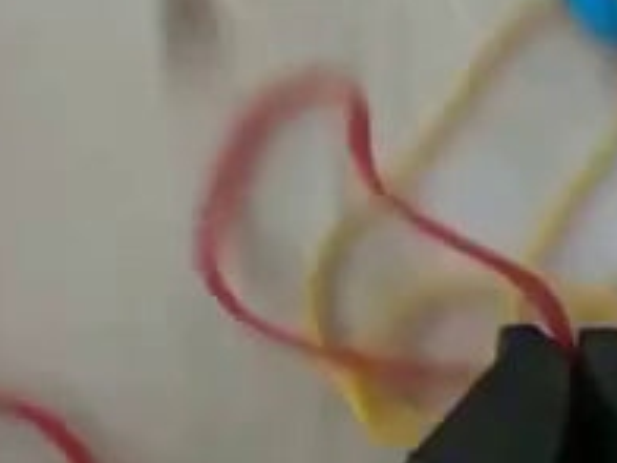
Give me the depth of pixel (221, 426). (Unit: cm)
Answer: About 15.0cm.
In three-dimensional space, how far apart are pixel (262, 200) and pixel (221, 426) in cm?
Answer: About 3.3cm.
distance from camera to pixel (470, 325) in cm?
Answer: About 14.7cm.
please estimate depth for pixel (262, 200)
(Unit: cm)
Answer: About 15.3cm.
Tell me how far into the scene pixel (520, 174) sits, measured from the camera. (Unit: cm)
Answer: About 14.8cm.
How much distance lies between pixel (199, 237) and pixel (269, 269), point to point in cm?
Answer: About 1.1cm.
How far off is pixel (199, 237) from whoever took this picture in cm?
Answer: About 15.4cm.
What is the distance between the camera and pixel (483, 332) in cm?
Answer: About 14.7cm.
